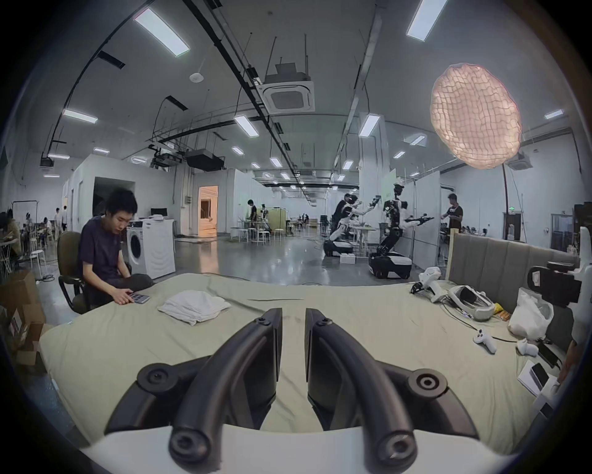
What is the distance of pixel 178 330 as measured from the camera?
470 mm

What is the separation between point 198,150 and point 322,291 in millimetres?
6803

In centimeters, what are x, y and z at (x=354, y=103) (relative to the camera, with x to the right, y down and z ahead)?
(158.4, -365.0, 369.1)

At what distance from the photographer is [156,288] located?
0.774 metres

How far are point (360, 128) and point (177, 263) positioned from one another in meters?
5.555

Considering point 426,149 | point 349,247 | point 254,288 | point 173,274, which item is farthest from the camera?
point 426,149

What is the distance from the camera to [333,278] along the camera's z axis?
2592 millimetres

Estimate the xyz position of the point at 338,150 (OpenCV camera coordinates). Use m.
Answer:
(1.767, -3.679, 6.698)

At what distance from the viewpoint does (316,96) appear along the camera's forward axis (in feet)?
14.067

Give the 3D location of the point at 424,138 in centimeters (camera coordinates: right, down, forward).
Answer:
(513.7, -398.9, 504.2)

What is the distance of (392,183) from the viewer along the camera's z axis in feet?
11.127

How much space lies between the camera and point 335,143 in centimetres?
655.2

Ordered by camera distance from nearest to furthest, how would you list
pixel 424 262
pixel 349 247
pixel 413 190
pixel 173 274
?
pixel 173 274, pixel 424 262, pixel 413 190, pixel 349 247

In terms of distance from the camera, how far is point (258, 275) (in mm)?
2651

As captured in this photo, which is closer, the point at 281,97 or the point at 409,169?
the point at 281,97

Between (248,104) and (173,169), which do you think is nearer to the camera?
(248,104)

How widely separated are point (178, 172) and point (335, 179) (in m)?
6.812

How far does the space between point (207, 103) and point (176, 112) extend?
153.4cm

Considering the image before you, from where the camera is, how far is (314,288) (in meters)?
0.982

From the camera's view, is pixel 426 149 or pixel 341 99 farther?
pixel 426 149

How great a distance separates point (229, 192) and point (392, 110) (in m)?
6.949

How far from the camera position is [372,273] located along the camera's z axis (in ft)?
9.096

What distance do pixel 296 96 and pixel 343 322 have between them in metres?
3.617
